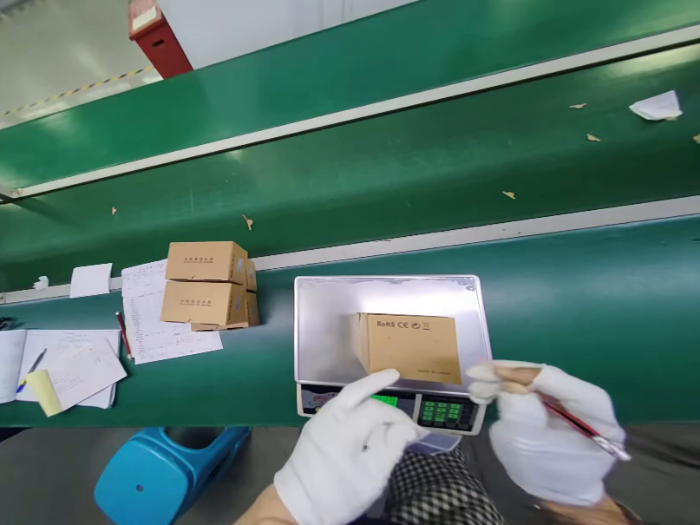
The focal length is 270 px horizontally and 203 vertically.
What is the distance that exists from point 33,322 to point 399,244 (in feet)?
3.064

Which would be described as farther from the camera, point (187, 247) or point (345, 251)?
point (345, 251)

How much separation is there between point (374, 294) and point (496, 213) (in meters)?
0.380

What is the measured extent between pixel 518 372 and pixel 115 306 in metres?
0.719

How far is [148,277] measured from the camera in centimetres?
54.4

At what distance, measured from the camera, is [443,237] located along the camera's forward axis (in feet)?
2.058

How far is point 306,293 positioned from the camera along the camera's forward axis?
434 mm

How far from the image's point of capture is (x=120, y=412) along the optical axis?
0.483 m

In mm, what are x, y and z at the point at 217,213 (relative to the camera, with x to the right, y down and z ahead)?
(-308, -161, 601)

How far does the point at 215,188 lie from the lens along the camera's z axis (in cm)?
61.7

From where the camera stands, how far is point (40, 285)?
0.511 metres

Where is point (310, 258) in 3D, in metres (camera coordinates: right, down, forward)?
(-0.080, -0.012, 0.565)

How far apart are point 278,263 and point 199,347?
11.61 inches

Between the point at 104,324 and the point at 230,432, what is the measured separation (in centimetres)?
79.1

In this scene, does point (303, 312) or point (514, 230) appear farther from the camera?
point (514, 230)

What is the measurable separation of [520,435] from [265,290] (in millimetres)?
425

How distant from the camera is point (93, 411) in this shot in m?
0.463

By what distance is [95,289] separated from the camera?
20.32 inches

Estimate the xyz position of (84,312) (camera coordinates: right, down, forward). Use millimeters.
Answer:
(-641, 165, 505)

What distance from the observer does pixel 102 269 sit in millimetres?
531

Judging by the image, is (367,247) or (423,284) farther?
(367,247)
